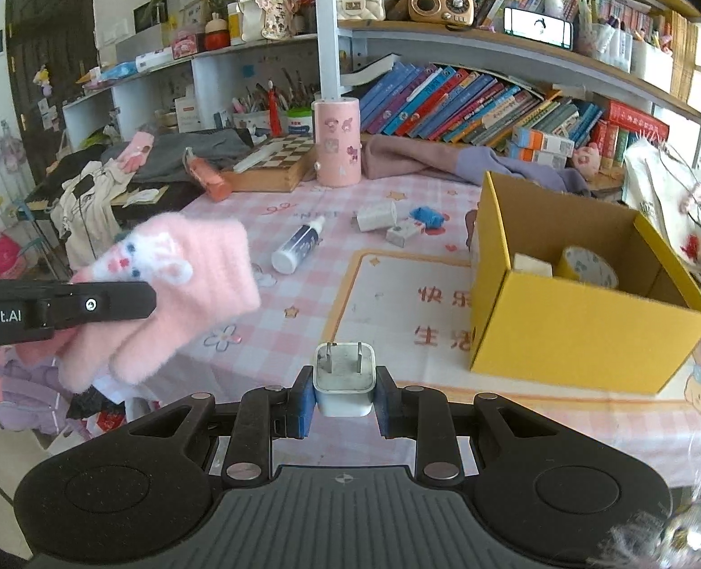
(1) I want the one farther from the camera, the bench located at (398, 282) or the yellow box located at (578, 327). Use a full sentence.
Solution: Of the bench located at (398, 282) and the yellow box located at (578, 327), the more remote from the camera is the bench.
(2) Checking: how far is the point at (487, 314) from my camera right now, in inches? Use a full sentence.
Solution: Relative to the camera, the point at (487, 314) sits at a depth of 10 inches.
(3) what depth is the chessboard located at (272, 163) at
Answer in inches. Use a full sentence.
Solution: Looking through the camera, the chessboard located at (272, 163) is about 23 inches away.
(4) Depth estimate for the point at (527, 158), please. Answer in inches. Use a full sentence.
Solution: The camera is separated from the point at (527, 158) by 25 inches.
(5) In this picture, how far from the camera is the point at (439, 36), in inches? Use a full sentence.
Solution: The camera is separated from the point at (439, 36) by 23 inches.
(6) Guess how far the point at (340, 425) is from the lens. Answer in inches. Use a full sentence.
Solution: From the lens, the point at (340, 425) is about 11 inches away.
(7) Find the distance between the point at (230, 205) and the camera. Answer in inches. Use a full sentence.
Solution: From where the picture was taken, the point at (230, 205) is about 22 inches away.
